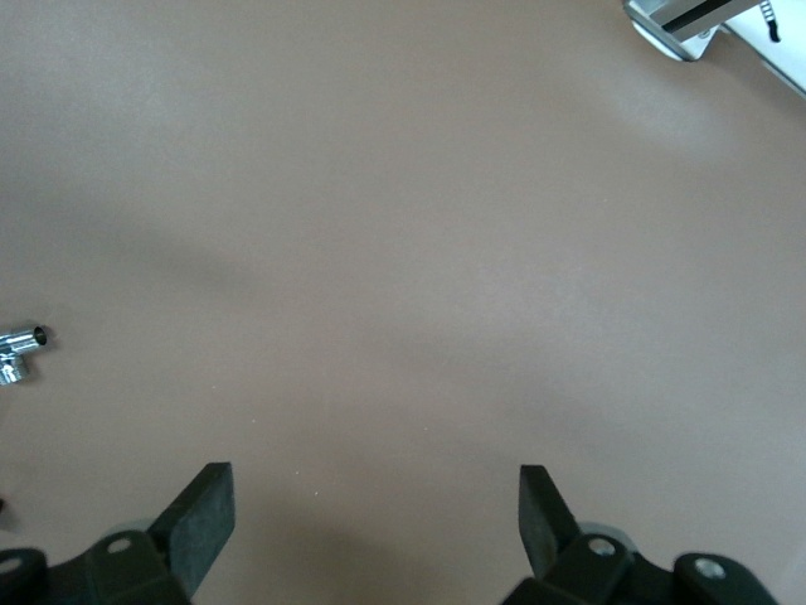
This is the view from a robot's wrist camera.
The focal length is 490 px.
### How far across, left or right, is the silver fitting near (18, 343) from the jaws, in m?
About 0.270 metres to the left.

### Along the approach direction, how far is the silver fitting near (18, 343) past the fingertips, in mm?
186 millimetres in the pointing direction.

